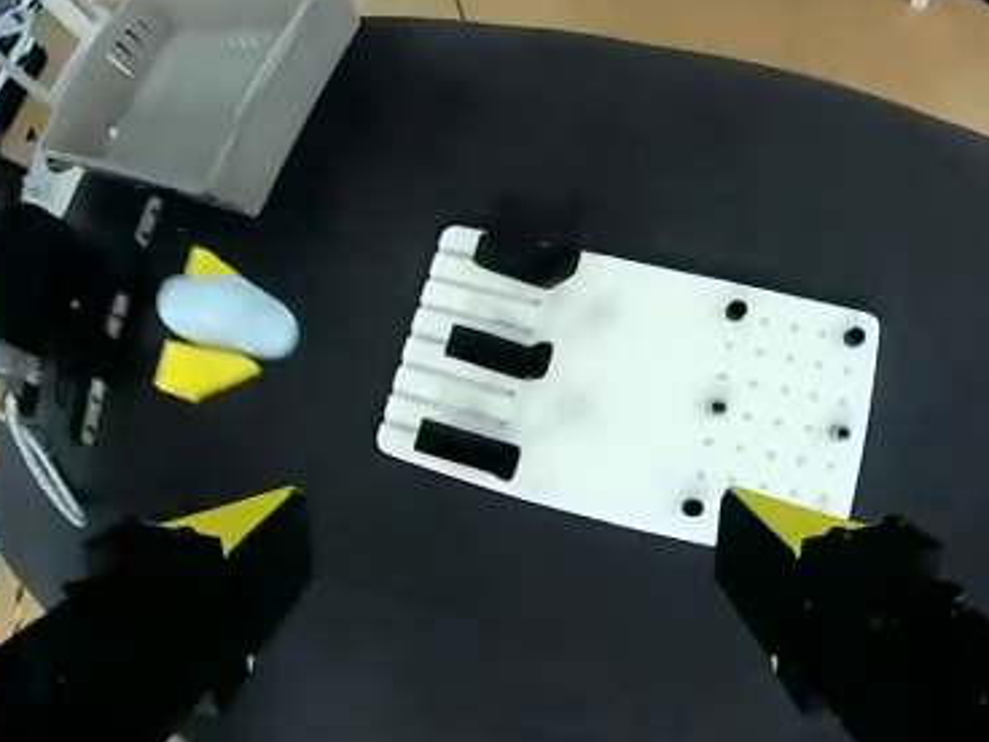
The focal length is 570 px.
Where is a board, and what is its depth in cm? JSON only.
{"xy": [649, 375], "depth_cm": 33.3}
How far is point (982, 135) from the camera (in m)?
0.343
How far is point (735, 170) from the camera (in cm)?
37.0
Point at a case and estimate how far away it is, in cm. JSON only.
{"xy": [229, 321], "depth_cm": 19.4}
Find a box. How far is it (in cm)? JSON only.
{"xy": [200, 76], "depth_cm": 51.2}
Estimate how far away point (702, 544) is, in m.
0.303
